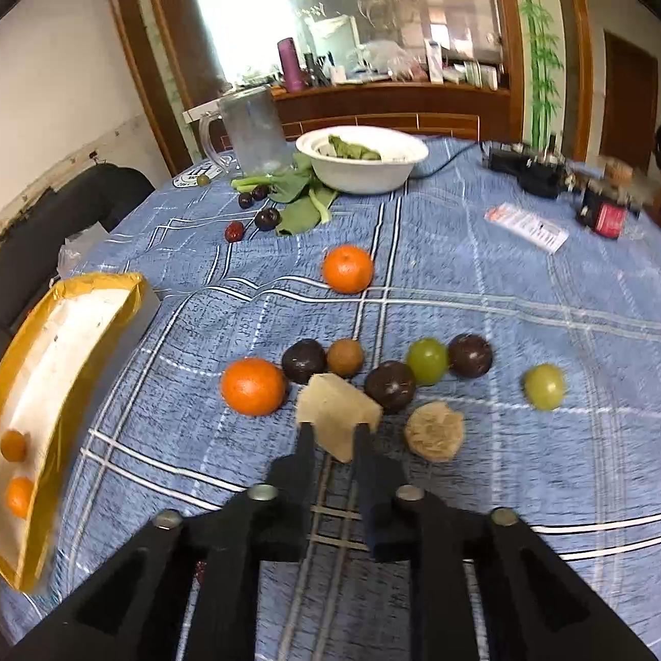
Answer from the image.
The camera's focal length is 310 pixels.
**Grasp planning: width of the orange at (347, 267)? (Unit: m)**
0.036m.

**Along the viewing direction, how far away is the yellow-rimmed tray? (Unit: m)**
0.280m.

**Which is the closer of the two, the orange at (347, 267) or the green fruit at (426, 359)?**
The green fruit.

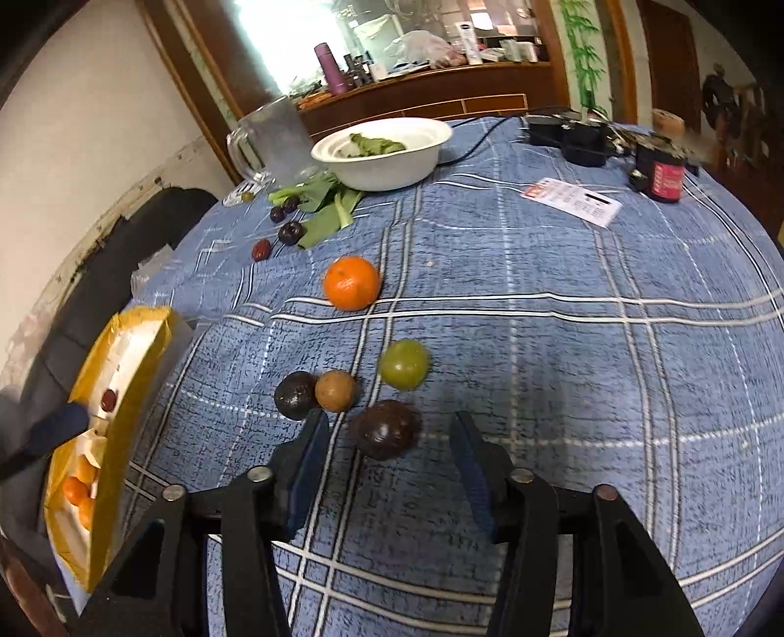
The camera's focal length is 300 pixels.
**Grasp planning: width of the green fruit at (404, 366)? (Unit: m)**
0.023m.

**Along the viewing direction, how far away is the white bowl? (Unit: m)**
0.253m.

